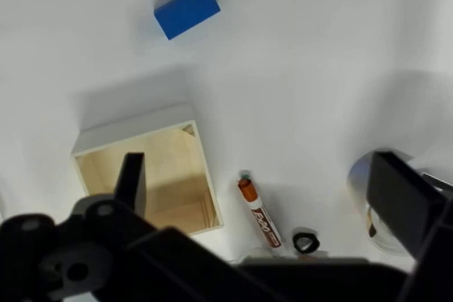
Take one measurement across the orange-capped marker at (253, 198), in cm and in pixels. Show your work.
Real span ≈ 11.4 cm
Opposite edges: (240, 172), (277, 248)
Span in the image = √((277 - 240)² + (248 - 172)²) = 85 px
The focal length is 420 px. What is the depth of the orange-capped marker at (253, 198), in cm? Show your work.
Distance = focal length × real span / span in the image = 420 × 11.4 / 85 = 56.3 cm
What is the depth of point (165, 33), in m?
0.417
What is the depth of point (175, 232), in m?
0.098
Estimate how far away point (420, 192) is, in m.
0.127
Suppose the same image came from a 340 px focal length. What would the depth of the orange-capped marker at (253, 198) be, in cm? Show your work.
Distance = focal length × real span / span in the image = 340 × 11.4 / 85 = 45.6 cm
